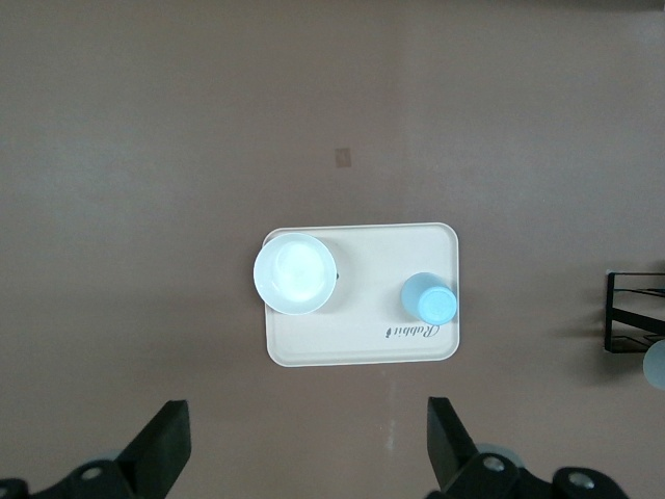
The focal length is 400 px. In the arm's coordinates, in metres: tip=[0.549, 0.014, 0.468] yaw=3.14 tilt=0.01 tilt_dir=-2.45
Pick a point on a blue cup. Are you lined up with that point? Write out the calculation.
Blue cup: at (428, 298)
Spot straight below the gripper: (328, 271)
Error right in the image ≈ 0.137 m
Error up in the image ≈ -0.036 m
Image right, in the arm's axes = (cos(yaw), sin(yaw)) = (cos(3.14), sin(3.14)) = (-1.000, 0.002)
Image up, in the arm's axes = (-sin(yaw), cos(yaw)) = (-0.002, -1.000)
Move = error right * image right + error up * image up = 0.137 * (-1.000, 0.002) + (-0.036) * (-0.002, -1.000) = (-0.137, 0.036) m
New position = tip + move = (0.549, 0.014) + (-0.137, 0.036) = (0.412, 0.050) m
Length of the move = sqrt((-0.137)^2 + 0.036^2) = 0.142 m
Lined up (within 0.02 m)? 0.142 >= 0.02, so no
